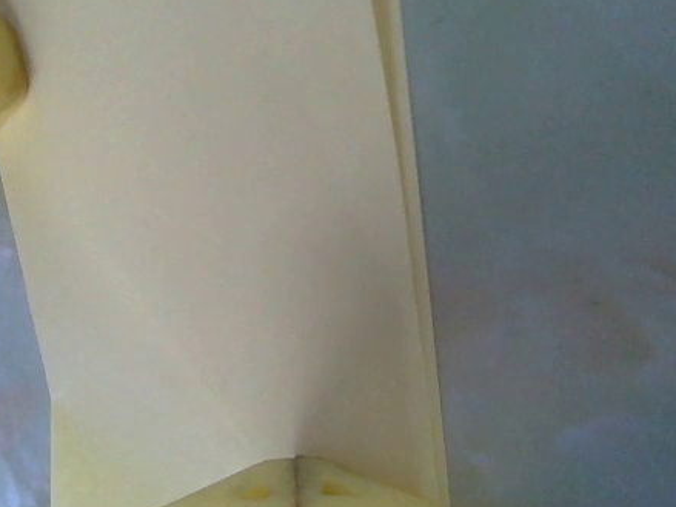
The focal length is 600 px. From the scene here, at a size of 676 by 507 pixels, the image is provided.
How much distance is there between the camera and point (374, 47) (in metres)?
0.068

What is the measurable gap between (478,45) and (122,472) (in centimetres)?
11.5

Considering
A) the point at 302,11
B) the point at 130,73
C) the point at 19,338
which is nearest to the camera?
the point at 302,11

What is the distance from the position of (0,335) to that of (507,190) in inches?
5.39

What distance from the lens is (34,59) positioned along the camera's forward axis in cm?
10.7

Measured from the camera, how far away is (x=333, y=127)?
0.242 feet

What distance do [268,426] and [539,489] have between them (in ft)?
0.139

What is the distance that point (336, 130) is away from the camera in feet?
0.242

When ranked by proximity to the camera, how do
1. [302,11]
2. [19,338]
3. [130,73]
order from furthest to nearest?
1. [19,338]
2. [130,73]
3. [302,11]

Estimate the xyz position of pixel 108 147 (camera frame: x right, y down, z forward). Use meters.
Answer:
(-0.040, -0.018, 0.101)

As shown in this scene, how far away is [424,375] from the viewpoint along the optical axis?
3.00 inches

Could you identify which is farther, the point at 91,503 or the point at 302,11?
the point at 91,503

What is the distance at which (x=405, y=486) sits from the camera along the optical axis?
0.273 ft

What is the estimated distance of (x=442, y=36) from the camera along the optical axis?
0.208 feet

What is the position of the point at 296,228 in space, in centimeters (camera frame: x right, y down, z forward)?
(-0.6, -0.3, 8.2)

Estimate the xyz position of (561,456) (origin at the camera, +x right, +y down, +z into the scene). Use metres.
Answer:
(0.025, 0.023, 0.069)

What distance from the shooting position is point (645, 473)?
64mm

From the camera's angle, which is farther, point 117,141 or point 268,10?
point 117,141

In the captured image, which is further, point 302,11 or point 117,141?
point 117,141

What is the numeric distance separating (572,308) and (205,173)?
5.4 cm

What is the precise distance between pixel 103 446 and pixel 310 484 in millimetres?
71

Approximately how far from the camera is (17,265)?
0.434ft

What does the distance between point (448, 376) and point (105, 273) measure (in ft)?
0.229
